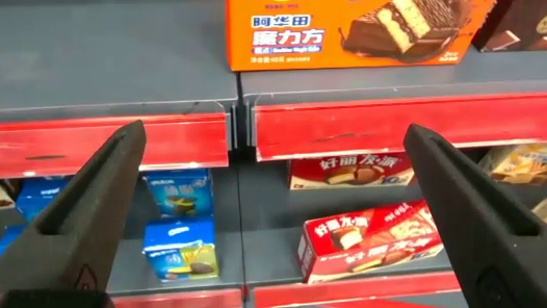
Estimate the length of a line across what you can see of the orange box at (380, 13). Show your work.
True size ≈ 17.1 cm
Opposite edges: (228, 13), (487, 13)
Size in pixels = 487 − 228 = 259 px
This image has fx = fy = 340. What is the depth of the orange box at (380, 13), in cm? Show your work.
Distance from the camera = focal length × true size ÷ size in pixels = 340 × 17.1 ÷ 259 = 22.4 cm
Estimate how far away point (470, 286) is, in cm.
8.6
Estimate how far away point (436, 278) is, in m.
0.502
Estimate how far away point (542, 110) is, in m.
0.245
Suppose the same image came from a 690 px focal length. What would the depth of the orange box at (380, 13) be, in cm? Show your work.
Distance from the camera = focal length × true size ÷ size in pixels = 690 × 17.1 ÷ 259 = 45.6 cm
